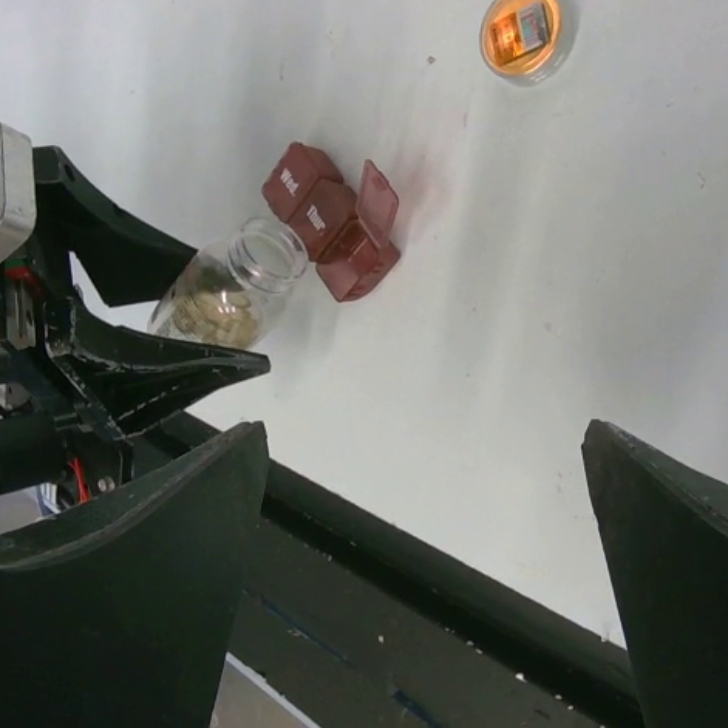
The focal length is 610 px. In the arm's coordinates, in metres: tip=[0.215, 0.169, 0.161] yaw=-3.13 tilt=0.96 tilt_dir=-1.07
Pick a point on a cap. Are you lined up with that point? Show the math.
Cap: pixel (523, 30)
Going straight down, the gripper lands at: (608, 377)
Error right in the picture ≈ -0.030 m
Error up in the picture ≈ 0.148 m
Picture right, in the arm's axes = (cos(yaw), sin(yaw)) = (cos(-3.13), sin(-3.13)) = (-1.000, -0.012)
Picture up, in the arm's axes = (-sin(yaw), cos(yaw)) = (0.012, -1.000)
Move = error right × picture right + error up × picture up = -0.030 × (-1.000, -0.012) + 0.148 × (0.012, -1.000) = (0.032, -0.148) m
New position = tip + move = (0.215, 0.169) + (0.032, -0.148) = (0.247, 0.021) m
Distance to move = √(0.032² + (-0.148)²) = 0.151 m
Lined up (within 0.02 m)? 0.151 ≥ 0.02, so no
